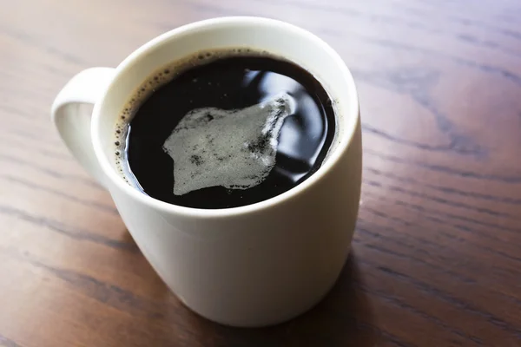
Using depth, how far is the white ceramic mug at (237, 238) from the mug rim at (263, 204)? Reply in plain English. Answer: The real-world distance between the white ceramic mug at (237, 238) and the mug rim at (263, 204) is approximately 0.6 inches.
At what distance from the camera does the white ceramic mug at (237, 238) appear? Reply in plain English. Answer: The camera sees the white ceramic mug at (237, 238) at a depth of 11.6 inches.
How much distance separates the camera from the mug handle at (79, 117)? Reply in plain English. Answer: The z-distance from the camera to the mug handle at (79, 117) is 13.9 inches.
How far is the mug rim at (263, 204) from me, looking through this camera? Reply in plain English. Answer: Relative to the camera, the mug rim at (263, 204) sits at a depth of 11.3 inches.
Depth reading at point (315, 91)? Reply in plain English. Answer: The picture puts point (315, 91) at a depth of 13.6 inches.
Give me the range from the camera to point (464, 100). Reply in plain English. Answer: From the lens, point (464, 100) is about 16.0 inches away.
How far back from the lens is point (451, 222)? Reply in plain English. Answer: From the viewpoint of this photo, point (451, 222) is 14.4 inches away.
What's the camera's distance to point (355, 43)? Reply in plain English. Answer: The camera is separated from point (355, 43) by 17.1 inches.
